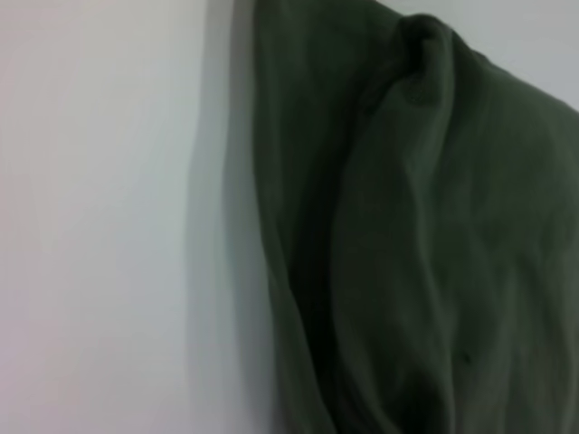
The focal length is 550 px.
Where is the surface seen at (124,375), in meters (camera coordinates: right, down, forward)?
(-0.046, 0.045, 0.160)

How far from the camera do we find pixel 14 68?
0.16 meters

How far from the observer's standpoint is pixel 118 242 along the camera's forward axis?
16.5cm

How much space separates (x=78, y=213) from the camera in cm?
16.0

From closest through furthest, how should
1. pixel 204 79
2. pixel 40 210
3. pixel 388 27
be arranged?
pixel 40 210 < pixel 204 79 < pixel 388 27

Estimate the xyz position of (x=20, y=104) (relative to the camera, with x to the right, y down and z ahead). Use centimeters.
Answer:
(-7.3, -3.2, 15.5)

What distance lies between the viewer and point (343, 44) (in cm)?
23.2

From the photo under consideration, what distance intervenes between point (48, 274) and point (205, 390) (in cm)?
6.0

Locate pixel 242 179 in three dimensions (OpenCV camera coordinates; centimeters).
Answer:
(-1.5, -1.5, 19.4)

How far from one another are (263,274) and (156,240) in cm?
4.1

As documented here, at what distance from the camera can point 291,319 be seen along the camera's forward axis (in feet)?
0.64

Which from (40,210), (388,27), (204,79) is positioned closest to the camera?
(40,210)

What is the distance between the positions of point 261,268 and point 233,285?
0.042 feet

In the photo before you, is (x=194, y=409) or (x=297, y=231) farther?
(x=297, y=231)

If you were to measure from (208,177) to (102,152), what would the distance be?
0.04 metres

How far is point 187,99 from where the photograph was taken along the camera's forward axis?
0.19 metres

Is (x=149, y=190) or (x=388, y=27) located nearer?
(x=149, y=190)

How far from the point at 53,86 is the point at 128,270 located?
0.06m

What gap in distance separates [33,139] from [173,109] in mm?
45

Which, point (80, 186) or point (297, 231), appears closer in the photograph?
point (80, 186)

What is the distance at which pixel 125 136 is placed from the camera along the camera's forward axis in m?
0.17

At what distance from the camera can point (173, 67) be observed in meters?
0.18

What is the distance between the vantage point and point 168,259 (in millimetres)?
174
